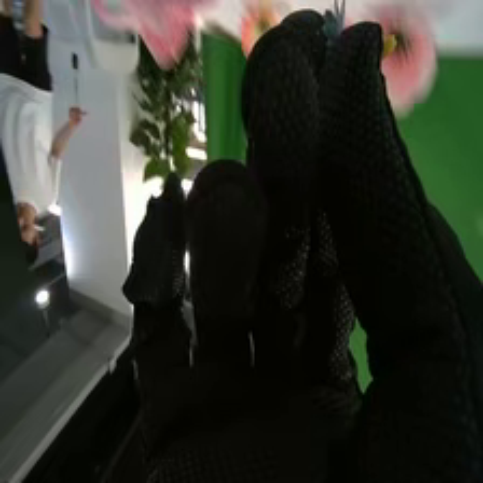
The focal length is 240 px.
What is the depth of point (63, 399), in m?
2.45
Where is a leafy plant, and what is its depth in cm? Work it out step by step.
Location: (162, 128)
Edge pixels: (139, 106), (191, 111)
Size in the image = sqrt((191 - 139)^2 + (111 - 106)^2) = 52 px
Actual size ≈ 59.4 cm
Distance = focal length * actual size / size in the image = 240 * 59.4 / 52 = 274.2 cm
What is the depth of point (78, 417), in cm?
244.5
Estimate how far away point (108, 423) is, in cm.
275.9
